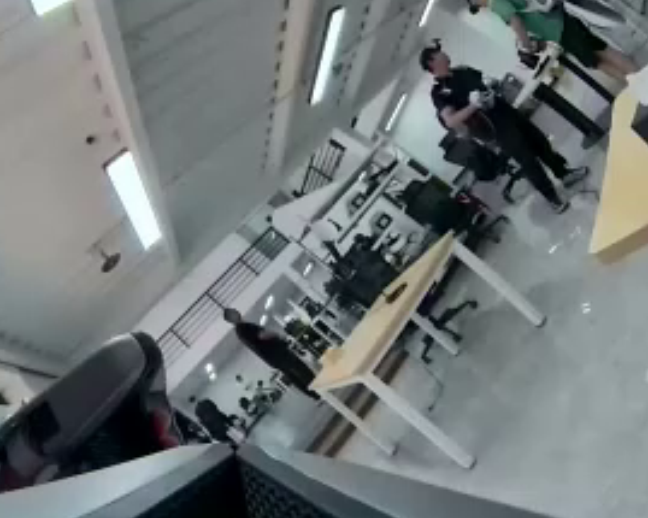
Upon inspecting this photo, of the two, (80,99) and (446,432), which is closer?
(80,99)

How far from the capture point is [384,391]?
1660 mm

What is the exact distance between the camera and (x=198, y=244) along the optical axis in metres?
4.39

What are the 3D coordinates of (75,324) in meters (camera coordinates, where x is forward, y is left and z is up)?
(3.136, 2.497, -0.679)

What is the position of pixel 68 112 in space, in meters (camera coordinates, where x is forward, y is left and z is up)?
(1.719, 1.453, 0.891)

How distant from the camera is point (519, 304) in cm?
205.4

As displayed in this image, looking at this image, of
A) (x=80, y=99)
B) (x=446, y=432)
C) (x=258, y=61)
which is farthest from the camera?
(x=258, y=61)

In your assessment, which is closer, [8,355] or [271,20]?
[8,355]

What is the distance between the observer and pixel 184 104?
2.63 metres

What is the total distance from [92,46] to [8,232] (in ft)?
4.27

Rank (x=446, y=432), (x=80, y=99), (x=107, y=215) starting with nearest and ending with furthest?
(x=80, y=99) → (x=446, y=432) → (x=107, y=215)

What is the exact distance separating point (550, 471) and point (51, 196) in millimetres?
3034

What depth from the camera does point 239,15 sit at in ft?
8.19

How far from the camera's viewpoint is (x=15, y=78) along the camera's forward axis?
1293 mm

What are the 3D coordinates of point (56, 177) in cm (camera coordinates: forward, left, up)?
(192.4, 169.6, 55.1)

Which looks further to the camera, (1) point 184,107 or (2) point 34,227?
(1) point 184,107

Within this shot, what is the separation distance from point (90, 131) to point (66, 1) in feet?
3.56

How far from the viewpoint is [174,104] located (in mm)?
2538

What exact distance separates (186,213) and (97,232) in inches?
48.69

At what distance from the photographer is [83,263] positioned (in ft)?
8.85

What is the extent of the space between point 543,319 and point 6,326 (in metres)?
3.81

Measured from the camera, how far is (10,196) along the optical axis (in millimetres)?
1664

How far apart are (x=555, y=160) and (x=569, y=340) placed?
2.13 metres
